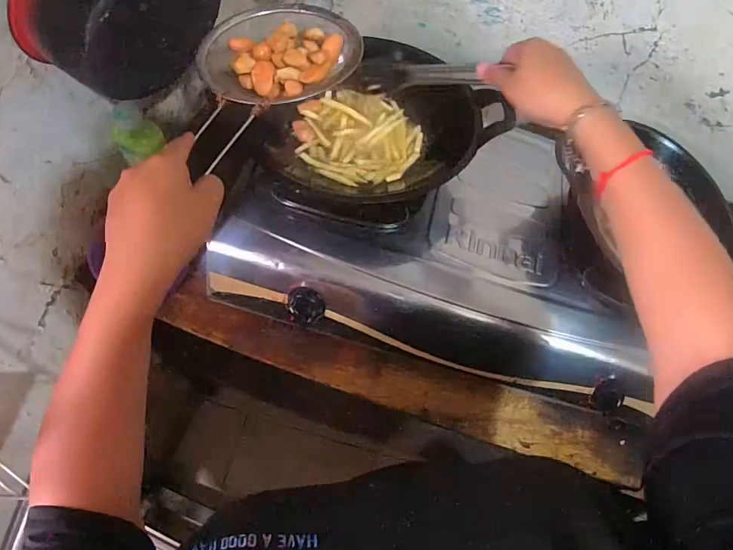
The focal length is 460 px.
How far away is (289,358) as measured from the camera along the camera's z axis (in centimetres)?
61.3

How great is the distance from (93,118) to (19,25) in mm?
219

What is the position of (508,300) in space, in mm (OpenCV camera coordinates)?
(177, 29, 558)

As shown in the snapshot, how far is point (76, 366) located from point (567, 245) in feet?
1.886

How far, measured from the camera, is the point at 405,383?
586 millimetres

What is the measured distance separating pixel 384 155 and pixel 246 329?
302mm

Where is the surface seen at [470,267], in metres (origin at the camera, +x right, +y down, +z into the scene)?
(0.128, -0.010, 0.558)

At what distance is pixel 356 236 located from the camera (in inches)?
22.12

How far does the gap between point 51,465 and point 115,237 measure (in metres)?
0.164

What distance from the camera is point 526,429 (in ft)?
1.941

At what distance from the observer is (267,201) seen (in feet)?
1.877

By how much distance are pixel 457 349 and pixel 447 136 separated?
0.862 feet

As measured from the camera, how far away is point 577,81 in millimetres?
340

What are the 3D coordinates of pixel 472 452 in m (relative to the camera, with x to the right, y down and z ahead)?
(0.140, 0.222, 0.550)

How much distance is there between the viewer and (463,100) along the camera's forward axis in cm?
55.8

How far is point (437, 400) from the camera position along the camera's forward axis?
22.99 inches

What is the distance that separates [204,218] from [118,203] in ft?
0.210

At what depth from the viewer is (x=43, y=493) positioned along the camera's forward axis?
0.755 feet
